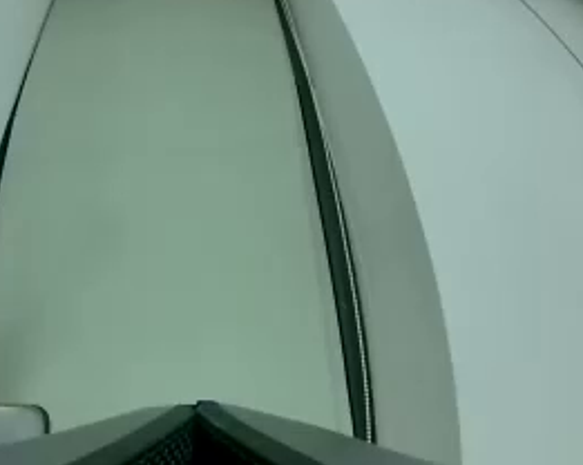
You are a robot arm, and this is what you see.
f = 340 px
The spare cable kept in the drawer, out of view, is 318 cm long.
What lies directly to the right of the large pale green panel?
A long dark strip with a thin shiny edge runs along the panel's right side.
Which is at less depth: the spot at (479, 264) or the spot at (461, 45)?
spot at (479, 264)
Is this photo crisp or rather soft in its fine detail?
Rather soft
How far does the camera sit from the spot at (436, 133) in inches? No need to be exact. Just the number.
19
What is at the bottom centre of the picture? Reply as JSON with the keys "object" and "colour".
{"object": "peaked part, probably of the gripper", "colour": "dark grey"}
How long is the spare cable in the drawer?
318 cm
Find the distance between the point located at (159, 195) and the camera. (Unit: inches) No need to be exact. Just the number.
25
What's the z-distance of the spot at (302, 130) from the camera in inches? No need to be exact. Just the number.
30
